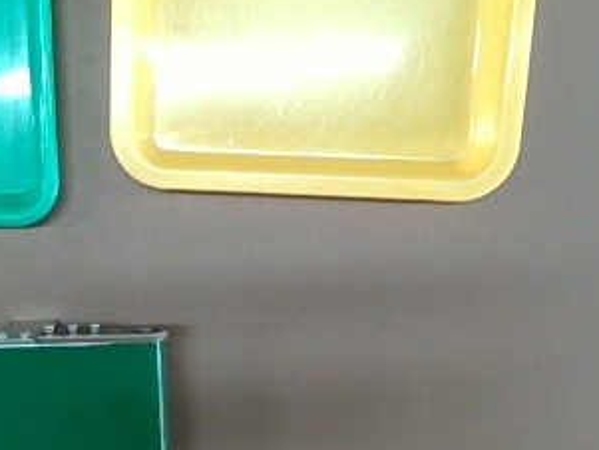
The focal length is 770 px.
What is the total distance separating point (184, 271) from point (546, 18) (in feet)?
0.963

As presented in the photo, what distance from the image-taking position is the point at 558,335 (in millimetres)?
562

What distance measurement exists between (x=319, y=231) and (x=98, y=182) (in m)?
0.157

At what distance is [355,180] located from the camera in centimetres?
52.1

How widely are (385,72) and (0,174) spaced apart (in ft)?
0.890

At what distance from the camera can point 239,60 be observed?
20.83 inches

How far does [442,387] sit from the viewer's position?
0.560 metres

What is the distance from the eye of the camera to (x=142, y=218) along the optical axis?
21.05 inches

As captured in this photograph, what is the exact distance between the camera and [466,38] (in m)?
0.538

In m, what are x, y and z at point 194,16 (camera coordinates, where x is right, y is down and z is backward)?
(-0.071, -0.137, -0.524)

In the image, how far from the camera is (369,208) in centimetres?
54.5

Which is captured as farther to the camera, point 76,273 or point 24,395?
point 76,273

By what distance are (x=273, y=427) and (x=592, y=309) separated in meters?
0.240

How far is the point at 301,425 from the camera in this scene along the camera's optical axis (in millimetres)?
555

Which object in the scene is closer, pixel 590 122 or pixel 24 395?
pixel 24 395

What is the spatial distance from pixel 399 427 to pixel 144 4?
0.342 meters

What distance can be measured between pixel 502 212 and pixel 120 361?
27.9cm

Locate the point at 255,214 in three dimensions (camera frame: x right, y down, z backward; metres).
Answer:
(-0.032, -0.007, -0.540)

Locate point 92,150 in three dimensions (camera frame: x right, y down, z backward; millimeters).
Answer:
(-143, -51, -528)

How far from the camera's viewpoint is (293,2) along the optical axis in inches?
20.79
